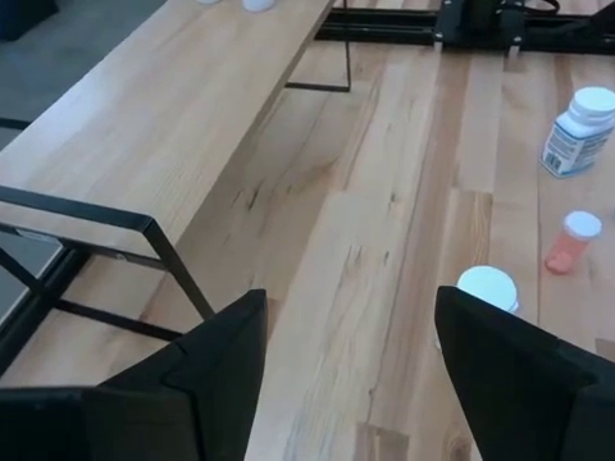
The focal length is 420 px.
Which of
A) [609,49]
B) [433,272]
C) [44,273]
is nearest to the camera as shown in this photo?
[433,272]

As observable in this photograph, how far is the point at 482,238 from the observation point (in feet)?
1.338

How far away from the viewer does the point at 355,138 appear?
1.718 ft

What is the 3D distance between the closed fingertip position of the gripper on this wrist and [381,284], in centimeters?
28.8

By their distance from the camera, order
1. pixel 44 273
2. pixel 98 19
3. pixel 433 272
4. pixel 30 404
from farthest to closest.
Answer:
pixel 98 19 > pixel 44 273 > pixel 433 272 > pixel 30 404

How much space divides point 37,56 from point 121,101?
3130mm

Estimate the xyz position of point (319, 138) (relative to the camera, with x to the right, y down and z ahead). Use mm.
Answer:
(16, -117, 532)

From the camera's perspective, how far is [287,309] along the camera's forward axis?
386mm

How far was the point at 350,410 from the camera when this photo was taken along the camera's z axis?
323 millimetres

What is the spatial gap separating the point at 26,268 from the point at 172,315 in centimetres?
14.8

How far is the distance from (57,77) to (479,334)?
3.132 metres

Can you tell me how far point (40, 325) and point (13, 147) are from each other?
177mm

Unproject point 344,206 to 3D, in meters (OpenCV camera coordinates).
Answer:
(0.040, -0.026, 0.455)

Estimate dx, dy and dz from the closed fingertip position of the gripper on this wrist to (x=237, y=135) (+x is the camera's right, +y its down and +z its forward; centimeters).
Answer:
(-6.4, -9.2, 20.7)

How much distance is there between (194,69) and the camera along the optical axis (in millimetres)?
385

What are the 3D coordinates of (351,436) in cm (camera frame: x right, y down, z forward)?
(3.4, 15.6, 31.2)

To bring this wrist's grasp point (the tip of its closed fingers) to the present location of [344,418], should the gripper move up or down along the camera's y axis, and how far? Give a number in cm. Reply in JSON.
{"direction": "down", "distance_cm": 12.6}

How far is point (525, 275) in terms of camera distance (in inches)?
14.84

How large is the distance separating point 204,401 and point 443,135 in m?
0.504

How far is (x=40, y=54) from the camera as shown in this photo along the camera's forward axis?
2.823m

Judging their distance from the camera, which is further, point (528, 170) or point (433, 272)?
point (528, 170)

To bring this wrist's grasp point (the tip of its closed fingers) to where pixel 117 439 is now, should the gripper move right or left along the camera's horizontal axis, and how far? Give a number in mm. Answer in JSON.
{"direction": "left", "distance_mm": 31}

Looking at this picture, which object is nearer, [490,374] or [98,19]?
[490,374]

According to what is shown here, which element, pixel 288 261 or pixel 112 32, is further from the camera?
pixel 112 32

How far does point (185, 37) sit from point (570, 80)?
49.1 cm

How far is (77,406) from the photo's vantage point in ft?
0.117

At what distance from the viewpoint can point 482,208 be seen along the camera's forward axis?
0.431 meters
